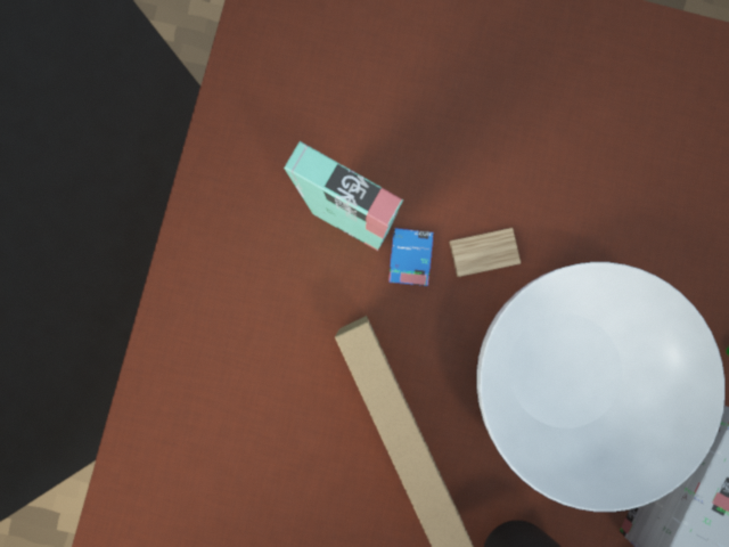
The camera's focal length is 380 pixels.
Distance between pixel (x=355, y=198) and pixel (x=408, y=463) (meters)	0.206
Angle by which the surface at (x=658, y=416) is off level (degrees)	44
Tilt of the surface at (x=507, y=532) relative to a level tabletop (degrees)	80
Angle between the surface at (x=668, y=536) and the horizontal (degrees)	89
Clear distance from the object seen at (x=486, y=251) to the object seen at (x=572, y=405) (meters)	0.031
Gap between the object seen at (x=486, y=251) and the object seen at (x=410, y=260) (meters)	0.017
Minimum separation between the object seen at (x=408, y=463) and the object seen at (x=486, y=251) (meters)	0.095
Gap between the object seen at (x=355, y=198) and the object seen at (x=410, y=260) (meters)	0.006
